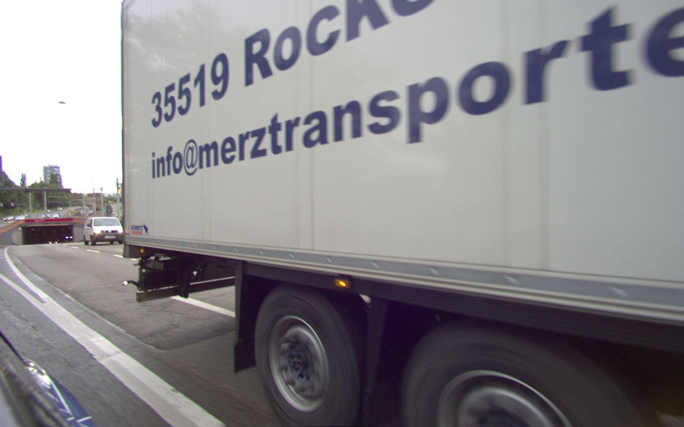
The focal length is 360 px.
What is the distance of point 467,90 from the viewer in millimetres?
1342

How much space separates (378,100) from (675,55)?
109 cm

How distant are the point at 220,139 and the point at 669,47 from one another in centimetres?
243

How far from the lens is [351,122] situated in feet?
5.49

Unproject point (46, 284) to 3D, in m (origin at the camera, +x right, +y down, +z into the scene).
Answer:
(-6.41, 1.56, 7.85)

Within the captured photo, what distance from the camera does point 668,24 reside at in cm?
105

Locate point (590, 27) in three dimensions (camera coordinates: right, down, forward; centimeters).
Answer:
(84, -60, 118)

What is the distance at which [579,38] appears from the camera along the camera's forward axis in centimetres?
120

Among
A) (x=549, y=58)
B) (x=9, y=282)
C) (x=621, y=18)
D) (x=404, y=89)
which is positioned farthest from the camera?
(x=9, y=282)

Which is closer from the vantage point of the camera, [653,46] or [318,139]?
[653,46]

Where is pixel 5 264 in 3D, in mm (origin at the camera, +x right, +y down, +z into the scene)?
(-11685, 1808, 12559)

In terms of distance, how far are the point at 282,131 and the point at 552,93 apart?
143 centimetres

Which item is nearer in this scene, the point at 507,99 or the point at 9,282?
the point at 507,99

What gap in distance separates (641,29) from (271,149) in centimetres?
172

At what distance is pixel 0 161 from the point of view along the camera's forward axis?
119ft

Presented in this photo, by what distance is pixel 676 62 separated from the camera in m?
1.05

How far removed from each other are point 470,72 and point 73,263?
14.0 m

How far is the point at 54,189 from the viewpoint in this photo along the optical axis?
38.7 meters

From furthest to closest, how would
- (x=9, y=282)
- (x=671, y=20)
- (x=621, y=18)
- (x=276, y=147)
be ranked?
(x=9, y=282) → (x=276, y=147) → (x=621, y=18) → (x=671, y=20)

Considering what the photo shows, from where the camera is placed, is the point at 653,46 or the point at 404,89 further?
the point at 404,89

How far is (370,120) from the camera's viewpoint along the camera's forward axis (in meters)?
1.85

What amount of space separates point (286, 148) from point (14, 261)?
54.9 feet

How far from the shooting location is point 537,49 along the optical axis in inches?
50.0
